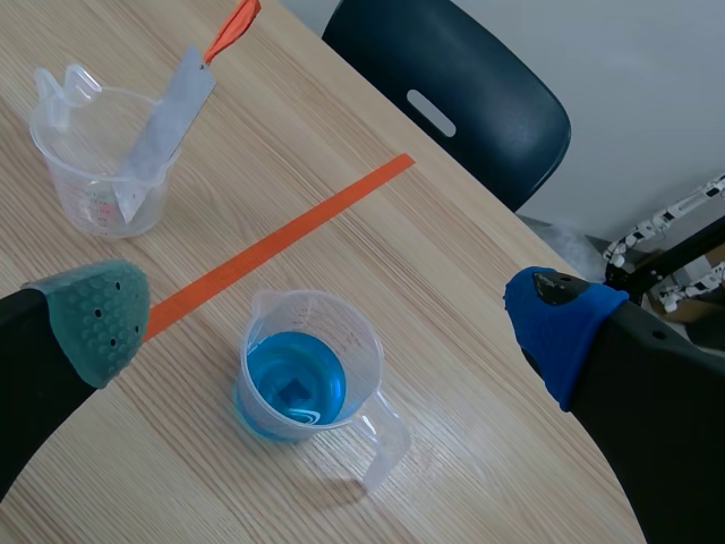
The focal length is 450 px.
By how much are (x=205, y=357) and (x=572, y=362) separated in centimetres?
30.4

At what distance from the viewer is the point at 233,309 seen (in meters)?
0.37

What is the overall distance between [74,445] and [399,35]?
694 millimetres

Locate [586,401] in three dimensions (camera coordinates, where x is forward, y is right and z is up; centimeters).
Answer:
(9.2, 4.5, -2.8)

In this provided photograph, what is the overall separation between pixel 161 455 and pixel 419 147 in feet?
1.52

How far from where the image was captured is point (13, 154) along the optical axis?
0.36 metres

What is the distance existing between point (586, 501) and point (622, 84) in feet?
4.14

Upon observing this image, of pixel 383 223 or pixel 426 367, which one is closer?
pixel 426 367

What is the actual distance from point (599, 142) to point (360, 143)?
122.3 cm

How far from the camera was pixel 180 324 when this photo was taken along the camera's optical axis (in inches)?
13.63

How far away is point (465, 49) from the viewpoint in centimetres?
69.1

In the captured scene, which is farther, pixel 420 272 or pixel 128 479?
pixel 420 272

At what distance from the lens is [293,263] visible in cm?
41.8

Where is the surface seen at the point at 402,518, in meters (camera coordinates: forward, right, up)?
(0.337, 0.025, -0.191)

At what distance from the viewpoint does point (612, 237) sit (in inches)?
74.36

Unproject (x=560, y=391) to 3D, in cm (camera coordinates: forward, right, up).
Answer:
(9.8, 4.2, -2.7)

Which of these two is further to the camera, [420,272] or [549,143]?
[549,143]

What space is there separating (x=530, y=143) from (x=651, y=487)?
666 mm

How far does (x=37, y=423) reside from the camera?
0.08m

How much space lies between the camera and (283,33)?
23.88 inches

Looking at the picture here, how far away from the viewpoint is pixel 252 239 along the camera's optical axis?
413mm

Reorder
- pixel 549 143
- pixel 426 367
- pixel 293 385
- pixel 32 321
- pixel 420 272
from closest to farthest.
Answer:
pixel 32 321 → pixel 293 385 → pixel 426 367 → pixel 420 272 → pixel 549 143

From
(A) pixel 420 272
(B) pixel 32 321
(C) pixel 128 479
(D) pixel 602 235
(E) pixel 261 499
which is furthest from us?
(D) pixel 602 235
